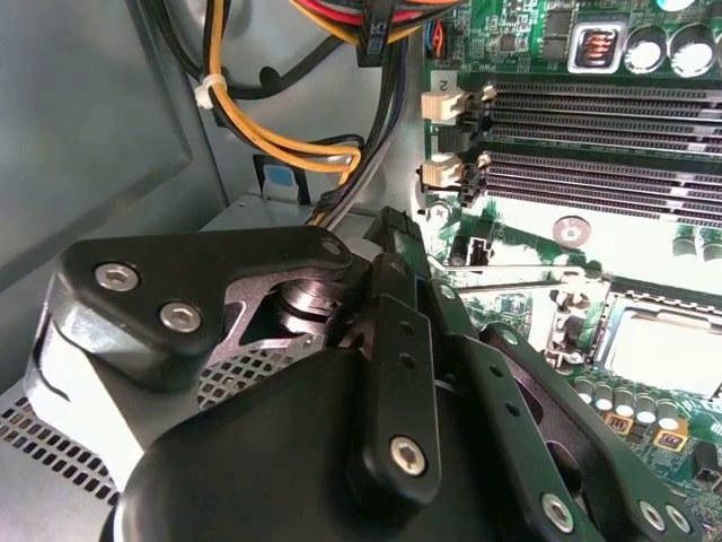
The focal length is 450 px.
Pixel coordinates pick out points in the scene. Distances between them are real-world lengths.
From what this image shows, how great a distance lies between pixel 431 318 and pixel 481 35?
0.075 m

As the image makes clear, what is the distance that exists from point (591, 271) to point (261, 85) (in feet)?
0.440

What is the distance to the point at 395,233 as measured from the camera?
5.65 inches

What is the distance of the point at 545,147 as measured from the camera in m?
0.126

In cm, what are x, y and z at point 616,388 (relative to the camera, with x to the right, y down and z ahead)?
(9.9, 4.6, 17.2)

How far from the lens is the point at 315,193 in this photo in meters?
0.190

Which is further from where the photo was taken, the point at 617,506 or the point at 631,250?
the point at 631,250

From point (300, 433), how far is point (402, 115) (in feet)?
0.329

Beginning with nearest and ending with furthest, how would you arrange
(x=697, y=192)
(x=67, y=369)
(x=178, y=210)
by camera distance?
(x=67, y=369)
(x=697, y=192)
(x=178, y=210)

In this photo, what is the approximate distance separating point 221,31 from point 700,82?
0.382 feet

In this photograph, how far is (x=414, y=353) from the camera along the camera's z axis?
0.277 ft

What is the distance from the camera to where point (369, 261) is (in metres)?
0.122

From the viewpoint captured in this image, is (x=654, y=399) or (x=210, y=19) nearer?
(x=210, y=19)

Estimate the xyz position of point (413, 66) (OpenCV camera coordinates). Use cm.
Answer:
(1.6, -6.2, 13.6)

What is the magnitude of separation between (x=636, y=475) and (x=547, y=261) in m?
0.081

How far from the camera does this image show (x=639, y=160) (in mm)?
117

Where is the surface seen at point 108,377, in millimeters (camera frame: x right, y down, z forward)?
(-37, 16, 65)

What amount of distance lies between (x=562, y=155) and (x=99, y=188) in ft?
0.497

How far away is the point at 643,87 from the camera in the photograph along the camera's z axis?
0.104 meters

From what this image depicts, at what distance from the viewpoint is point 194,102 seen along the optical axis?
7.34 inches

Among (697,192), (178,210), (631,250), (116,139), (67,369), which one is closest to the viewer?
(67,369)

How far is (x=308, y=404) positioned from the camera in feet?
0.234
